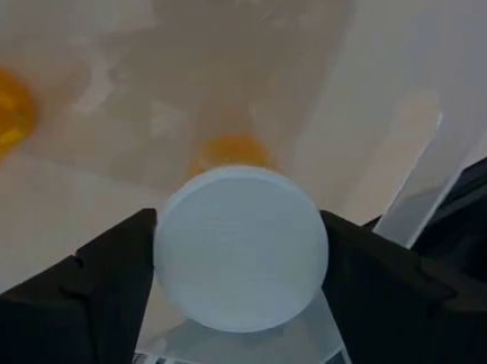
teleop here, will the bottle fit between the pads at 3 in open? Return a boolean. true
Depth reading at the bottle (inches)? 3.5
